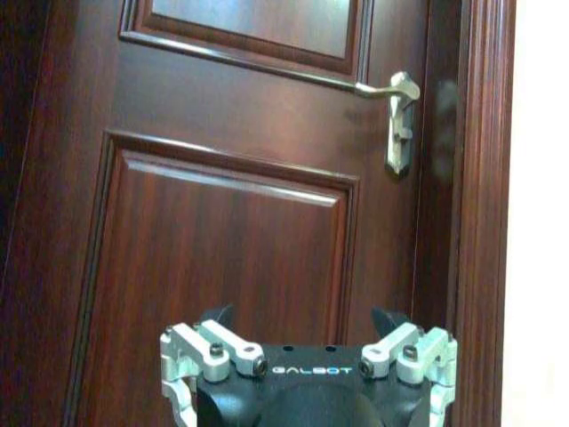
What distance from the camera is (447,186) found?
1.473 feet

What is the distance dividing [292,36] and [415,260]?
0.38 m

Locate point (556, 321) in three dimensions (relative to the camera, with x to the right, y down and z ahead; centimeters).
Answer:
(40.0, 11.8, 43.0)

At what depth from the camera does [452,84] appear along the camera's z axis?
46.1cm

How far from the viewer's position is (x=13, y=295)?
44.5 cm

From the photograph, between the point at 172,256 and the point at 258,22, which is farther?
the point at 258,22

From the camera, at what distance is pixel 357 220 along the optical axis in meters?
0.51

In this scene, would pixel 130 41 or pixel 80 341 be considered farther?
pixel 130 41

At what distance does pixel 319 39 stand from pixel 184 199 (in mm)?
326

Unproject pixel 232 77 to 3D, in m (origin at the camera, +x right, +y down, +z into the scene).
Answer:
(-0.100, -0.184, 0.507)

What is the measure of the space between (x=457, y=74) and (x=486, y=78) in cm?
4.0

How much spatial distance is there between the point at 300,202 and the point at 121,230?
0.990 feet

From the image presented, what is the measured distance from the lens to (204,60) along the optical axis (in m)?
0.50

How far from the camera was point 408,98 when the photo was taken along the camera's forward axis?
1.612 ft

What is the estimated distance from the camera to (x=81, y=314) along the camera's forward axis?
0.46 meters

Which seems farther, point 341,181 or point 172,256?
point 341,181

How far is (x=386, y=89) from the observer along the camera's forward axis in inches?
19.15

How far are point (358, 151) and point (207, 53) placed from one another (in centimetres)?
29.9

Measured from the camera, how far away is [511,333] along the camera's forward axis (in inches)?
16.63

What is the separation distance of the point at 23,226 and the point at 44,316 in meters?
0.11

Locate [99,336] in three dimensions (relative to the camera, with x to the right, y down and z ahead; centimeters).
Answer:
(-30.5, 14.5, 45.8)
